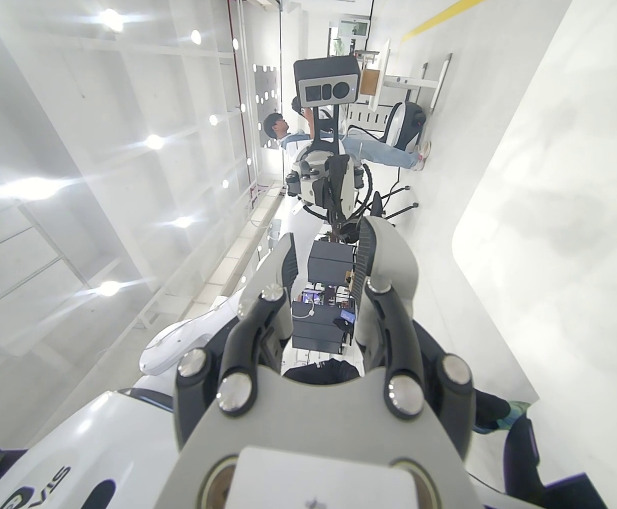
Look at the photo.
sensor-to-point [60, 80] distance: 2.74 meters
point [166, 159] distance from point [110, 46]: 1.63 meters
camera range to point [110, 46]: 3.08 meters
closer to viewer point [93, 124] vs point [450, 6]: point [450, 6]
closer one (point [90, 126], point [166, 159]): point [90, 126]
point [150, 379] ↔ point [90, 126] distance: 4.27 meters
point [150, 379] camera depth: 0.48 meters
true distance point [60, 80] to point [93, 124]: 0.54 meters
